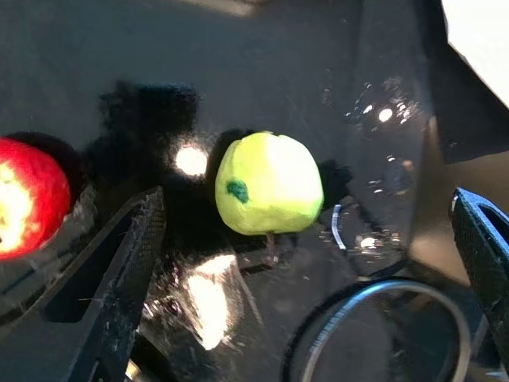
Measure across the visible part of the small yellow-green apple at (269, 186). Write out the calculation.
Physical size ≈ 3.5 cm
Edge pixels: (233, 230), (303, 145)
Size in the image = √((303 − 233)² + (230 − 145)²) = 110 px
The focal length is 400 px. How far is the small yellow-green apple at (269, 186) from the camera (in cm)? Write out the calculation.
Depth = focal length × physical size / size in the image = 400 × 3.5 / 110 = 12.7 cm
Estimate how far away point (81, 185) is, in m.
0.134
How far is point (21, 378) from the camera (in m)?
0.062
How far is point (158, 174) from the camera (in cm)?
14.0
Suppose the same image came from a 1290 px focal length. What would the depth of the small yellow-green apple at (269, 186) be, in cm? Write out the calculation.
Depth = focal length × physical size / size in the image = 1290 × 3.5 / 110 = 41.0 cm
